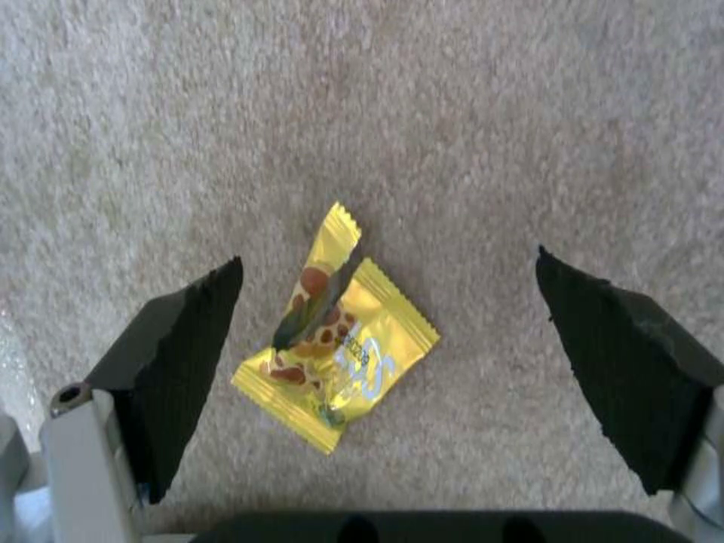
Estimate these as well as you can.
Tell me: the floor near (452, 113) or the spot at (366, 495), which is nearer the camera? floor near (452, 113)
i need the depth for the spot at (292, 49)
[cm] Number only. 14
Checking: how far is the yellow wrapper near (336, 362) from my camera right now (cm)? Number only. 15
